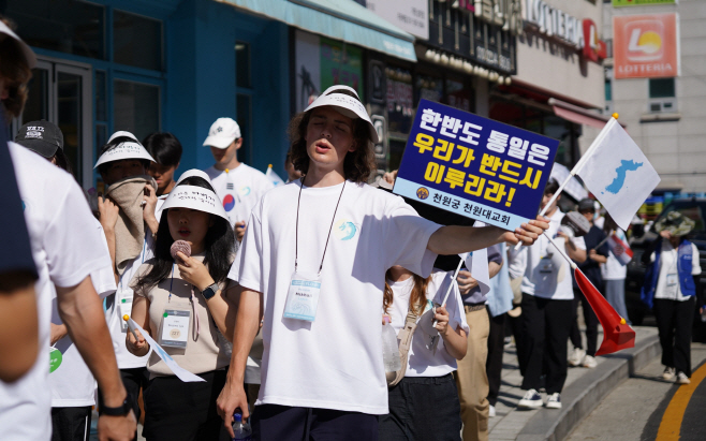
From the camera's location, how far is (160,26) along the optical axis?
9273 mm

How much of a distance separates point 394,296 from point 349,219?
3.26ft

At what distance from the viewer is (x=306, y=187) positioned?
10.5ft

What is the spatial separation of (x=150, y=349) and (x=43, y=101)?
4.98 meters

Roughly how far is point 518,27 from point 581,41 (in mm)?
4428

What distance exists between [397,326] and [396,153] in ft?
32.3

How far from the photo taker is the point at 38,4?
7898 mm

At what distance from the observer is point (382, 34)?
9852mm

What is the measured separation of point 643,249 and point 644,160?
1096 cm

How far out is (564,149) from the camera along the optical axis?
72.8 ft

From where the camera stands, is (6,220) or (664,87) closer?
(6,220)

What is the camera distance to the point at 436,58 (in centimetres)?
1341

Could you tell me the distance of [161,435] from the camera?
3607 mm

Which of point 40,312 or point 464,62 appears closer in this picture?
point 40,312

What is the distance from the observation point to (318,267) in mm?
3008

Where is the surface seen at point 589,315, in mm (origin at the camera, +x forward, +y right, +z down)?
(9719, 2850, 1150)

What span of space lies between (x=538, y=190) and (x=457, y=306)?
126cm

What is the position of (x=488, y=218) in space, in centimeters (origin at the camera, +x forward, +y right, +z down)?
(289, 49, -1)

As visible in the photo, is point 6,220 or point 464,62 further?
point 464,62

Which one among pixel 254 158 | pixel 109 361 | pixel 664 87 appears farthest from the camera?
pixel 664 87

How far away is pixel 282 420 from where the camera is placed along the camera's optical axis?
115 inches

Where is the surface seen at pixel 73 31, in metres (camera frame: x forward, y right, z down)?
(8.16, -2.83, -1.91)

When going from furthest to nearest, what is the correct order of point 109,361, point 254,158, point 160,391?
point 254,158, point 160,391, point 109,361
